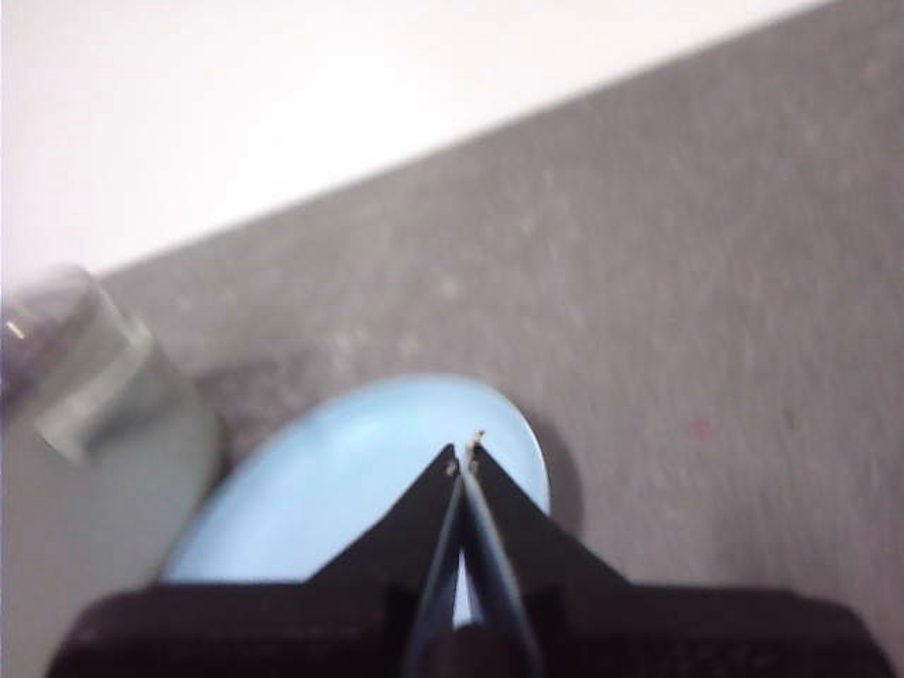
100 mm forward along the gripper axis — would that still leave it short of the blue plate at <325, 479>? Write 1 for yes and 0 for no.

1

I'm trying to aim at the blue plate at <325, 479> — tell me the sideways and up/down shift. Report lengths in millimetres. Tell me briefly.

Approximately 79 mm left and 136 mm down.

